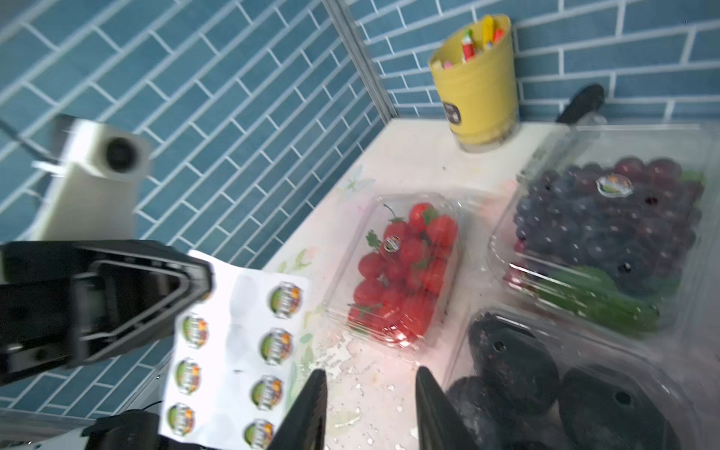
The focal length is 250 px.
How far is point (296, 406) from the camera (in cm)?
7.4
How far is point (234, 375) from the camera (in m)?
0.148
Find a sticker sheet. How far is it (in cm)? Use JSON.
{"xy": [236, 332], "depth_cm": 14.8}
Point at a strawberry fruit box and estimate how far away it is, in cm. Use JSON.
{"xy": [391, 286], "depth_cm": 32.8}
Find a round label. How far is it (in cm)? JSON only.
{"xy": [613, 185], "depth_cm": 22.5}
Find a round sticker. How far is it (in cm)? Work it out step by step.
Position in the image: (188, 369)
Opposite edges: (186, 394), (188, 358)
Size in the image = sqrt((188 - 186)**2 + (394 - 358)**2) = 36 px
Actual size ~ 2.1 cm
Depth = focal length * actual size / size in the image = 250 * 2.1 / 36 = 14.6 cm
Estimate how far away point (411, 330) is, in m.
0.273
